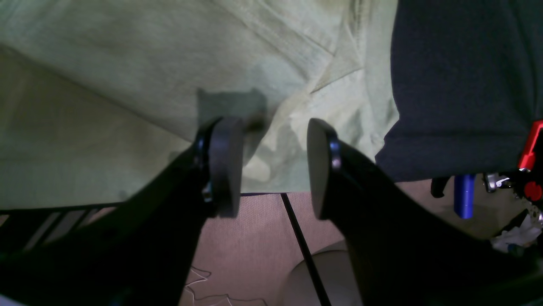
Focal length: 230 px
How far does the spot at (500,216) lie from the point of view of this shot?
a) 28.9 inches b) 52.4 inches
b)

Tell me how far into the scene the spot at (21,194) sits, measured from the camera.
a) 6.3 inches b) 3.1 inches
a)

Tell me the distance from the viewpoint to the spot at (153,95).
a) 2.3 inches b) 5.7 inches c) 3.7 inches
b)

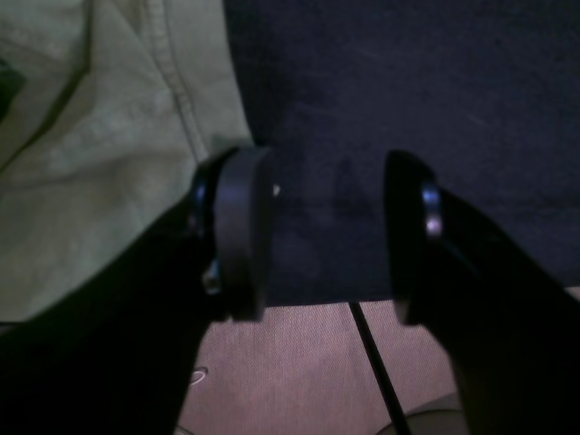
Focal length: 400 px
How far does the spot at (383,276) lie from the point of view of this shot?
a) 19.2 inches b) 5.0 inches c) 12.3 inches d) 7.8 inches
d)

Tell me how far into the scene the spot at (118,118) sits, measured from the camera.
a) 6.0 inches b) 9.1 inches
a)

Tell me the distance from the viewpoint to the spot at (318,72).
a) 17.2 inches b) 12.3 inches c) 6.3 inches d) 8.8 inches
c)

